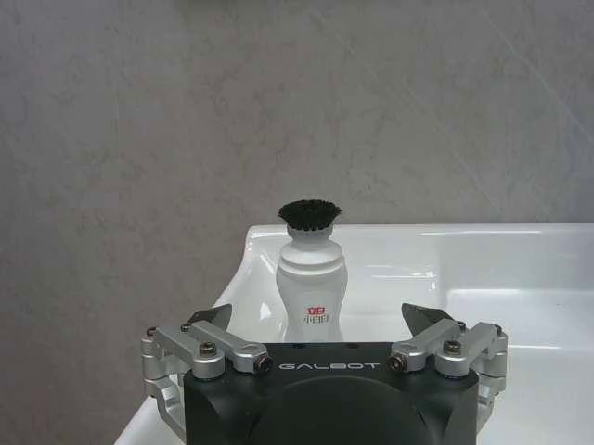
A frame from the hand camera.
Straight-line distance, pixel (50, 32) to the white bottle seen at (312, 283): 440 millimeters.
Straight-line distance, pixel (172, 306) to pixel (13, 26): 387 millimeters.
Straight-line distance, pixel (527, 53) to pixel (479, 132): 79 millimeters.
Straight-line distance, pixel (299, 191) to pixel (109, 284): 312 millimeters.
From the lens, the white bottle seen at (312, 283) is about 203 millimeters away.
Of pixel (109, 284) and pixel (50, 32), nearest the camera position is pixel (50, 32).
The range from the camera to pixel (172, 306) is 511 millimeters.
